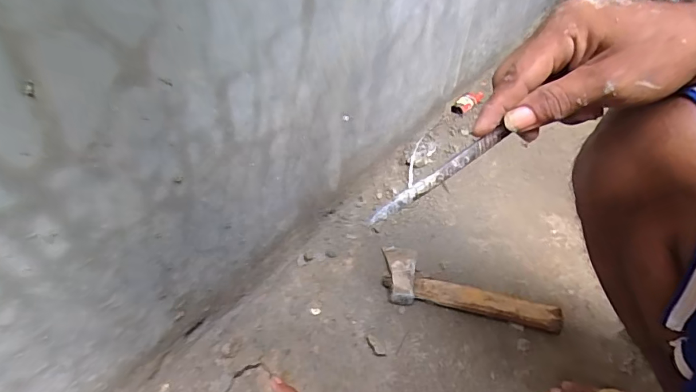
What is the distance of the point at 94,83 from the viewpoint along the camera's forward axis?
0.28 meters

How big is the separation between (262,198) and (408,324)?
0.28 metres

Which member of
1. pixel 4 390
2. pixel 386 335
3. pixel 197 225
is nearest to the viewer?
pixel 4 390

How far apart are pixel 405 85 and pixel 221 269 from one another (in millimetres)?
447

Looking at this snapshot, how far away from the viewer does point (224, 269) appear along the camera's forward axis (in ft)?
1.72

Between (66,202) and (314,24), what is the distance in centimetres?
29.0

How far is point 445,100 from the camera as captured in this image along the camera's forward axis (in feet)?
3.23

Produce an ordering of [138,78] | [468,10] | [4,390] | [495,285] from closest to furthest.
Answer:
[138,78], [4,390], [495,285], [468,10]

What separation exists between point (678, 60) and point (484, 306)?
1.499 feet

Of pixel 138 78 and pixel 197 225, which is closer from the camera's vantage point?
pixel 138 78

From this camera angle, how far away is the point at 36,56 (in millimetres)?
245

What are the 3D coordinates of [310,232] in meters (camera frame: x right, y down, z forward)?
(-0.061, 0.060, 0.687)

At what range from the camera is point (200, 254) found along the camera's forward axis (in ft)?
1.53

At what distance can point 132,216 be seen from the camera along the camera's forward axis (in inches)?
14.26

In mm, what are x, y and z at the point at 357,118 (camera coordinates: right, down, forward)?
(14, -117, 636)

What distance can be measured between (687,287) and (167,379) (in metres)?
0.54

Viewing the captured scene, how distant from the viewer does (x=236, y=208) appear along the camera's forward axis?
48.0cm

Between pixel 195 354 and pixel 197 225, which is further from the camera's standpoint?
pixel 195 354

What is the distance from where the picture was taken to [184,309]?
491 millimetres

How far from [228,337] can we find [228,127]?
0.30 meters

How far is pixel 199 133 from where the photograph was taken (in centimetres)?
38.1

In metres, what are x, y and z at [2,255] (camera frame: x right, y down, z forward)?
(-0.235, 0.041, 0.283)

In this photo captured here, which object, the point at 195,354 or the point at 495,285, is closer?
the point at 195,354
